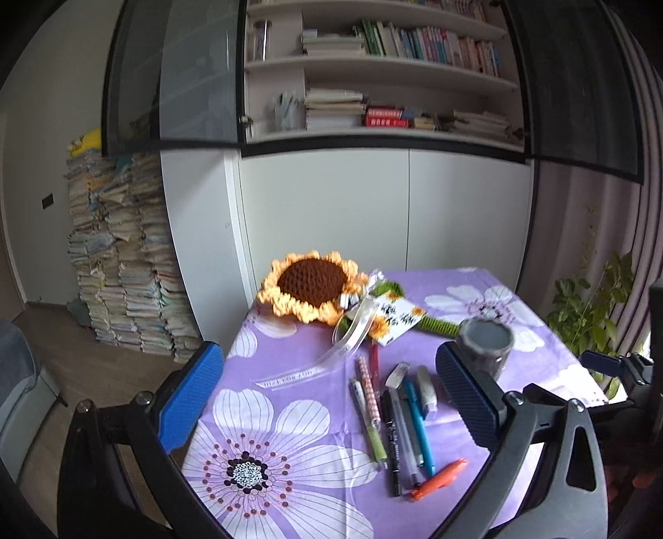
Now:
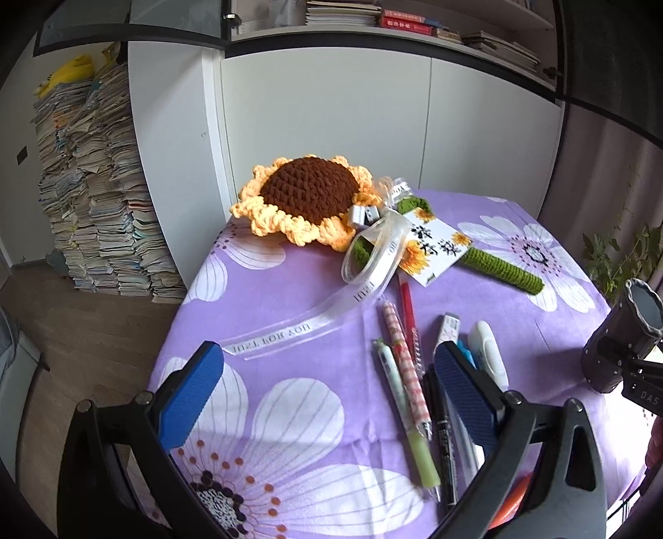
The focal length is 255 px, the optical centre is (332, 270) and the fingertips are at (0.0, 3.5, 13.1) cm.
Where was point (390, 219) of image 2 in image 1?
[364, 303]
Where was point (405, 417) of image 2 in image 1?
[366, 419]
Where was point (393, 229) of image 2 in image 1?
[364, 310]
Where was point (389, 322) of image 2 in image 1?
[360, 368]
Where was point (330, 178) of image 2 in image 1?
[325, 275]
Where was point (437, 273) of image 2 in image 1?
[395, 337]
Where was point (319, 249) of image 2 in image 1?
[318, 324]
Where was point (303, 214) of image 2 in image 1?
[308, 300]
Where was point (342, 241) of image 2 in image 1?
[334, 318]
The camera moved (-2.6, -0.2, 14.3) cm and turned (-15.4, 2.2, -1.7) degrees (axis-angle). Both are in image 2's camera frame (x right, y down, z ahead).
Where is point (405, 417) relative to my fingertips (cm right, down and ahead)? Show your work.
In image 1: (366, 419)
Lens distortion: too large to triangulate
Depth ≈ 14.6 cm
Right of the camera ≈ 4.9 cm
Down from the camera ≈ 9.9 cm
Offset = (right, down, depth) - fingertips = (4.9, 9.9, 14.6) - (0.0, 3.5, 13.1) = (4.9, 6.4, 1.5) cm
Between the fingers? no
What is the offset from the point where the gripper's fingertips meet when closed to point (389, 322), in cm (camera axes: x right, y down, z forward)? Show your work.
In image 1: (360, 368)
Lens distortion: small
Without the rotation = (360, 368) rotated by (15.4, -2.2, 1.7) degrees = (347, 296)
Parallax in x = 347 - 389 = -42 px
Pixels from centre = 347 - 332 = 15 px
Depth = (focal length · move right - pixels from centre · move ahead) / parallax = (255 · (-2.6) - 15 · 14.3) / (-42) = (-663 - 214.5) / (-42) = -877.5 / (-42) = 20.9 cm
Right of the camera ≈ 4.8 cm
Down from the camera ≈ 4.4 cm
Offset = (right, down, depth) - fingertips = (4.8, 4.4, 20.9) - (0.0, 3.5, 13.1) = (4.8, 0.9, 7.8) cm
Between the fingers? no
